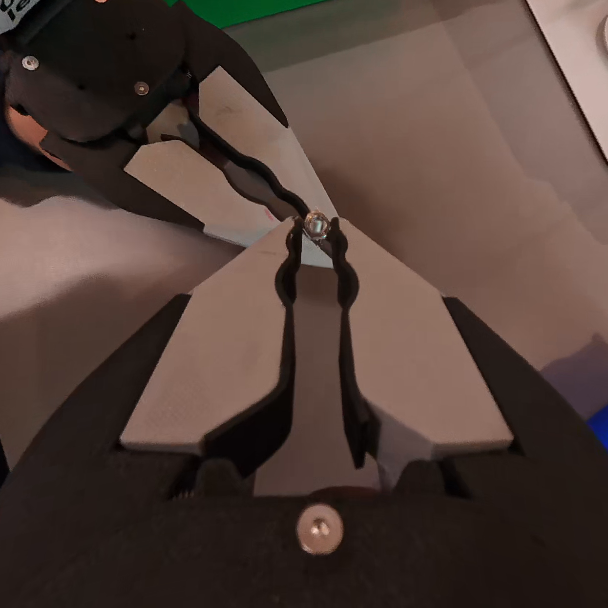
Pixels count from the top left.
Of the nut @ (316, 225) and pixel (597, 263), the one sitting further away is pixel (597, 263).
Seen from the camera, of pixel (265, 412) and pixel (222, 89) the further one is pixel (222, 89).
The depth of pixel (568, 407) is seven centimetres.
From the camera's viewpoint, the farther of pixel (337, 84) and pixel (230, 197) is pixel (337, 84).
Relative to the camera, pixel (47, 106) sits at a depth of fifteen centimetres.
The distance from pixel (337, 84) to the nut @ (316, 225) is twenty-one centimetres.
